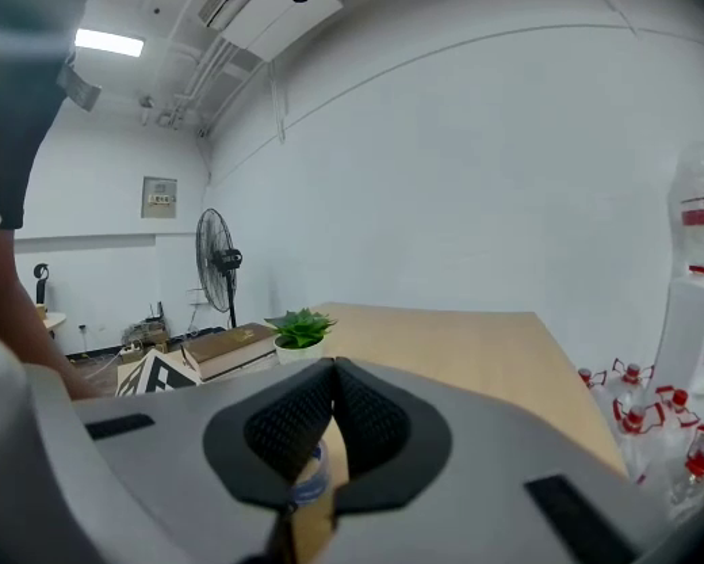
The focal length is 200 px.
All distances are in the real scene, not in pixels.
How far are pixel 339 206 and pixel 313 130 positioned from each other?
649 mm

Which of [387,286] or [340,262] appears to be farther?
[340,262]

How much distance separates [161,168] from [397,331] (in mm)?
3309

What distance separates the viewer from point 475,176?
79.3 centimetres

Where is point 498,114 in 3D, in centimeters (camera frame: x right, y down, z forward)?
(70.5, -73.8, 65.7)

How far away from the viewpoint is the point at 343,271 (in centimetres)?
130.2

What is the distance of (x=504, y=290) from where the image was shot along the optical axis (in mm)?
818

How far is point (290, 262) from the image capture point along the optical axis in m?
1.58

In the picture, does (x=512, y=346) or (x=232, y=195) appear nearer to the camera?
(x=512, y=346)

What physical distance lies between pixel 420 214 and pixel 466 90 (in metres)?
0.70

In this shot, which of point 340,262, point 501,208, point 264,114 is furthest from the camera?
point 264,114

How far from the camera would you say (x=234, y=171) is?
188.0 cm

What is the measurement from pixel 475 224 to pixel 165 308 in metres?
3.36

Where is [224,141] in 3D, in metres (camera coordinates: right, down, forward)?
(-1.629, -1.785, 1.949)

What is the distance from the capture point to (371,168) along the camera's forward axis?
1062 millimetres

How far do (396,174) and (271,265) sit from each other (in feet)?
4.22

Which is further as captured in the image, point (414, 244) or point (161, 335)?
point (161, 335)

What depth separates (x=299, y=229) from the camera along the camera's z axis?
4.780 ft

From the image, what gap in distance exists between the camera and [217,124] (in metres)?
1.98

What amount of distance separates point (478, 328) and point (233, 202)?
245.1 centimetres

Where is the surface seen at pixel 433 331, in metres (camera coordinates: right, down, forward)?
(0.284, 0.174, 0.692)

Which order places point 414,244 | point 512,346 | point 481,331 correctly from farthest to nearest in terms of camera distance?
point 414,244, point 481,331, point 512,346

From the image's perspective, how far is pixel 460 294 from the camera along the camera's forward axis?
3.050 feet
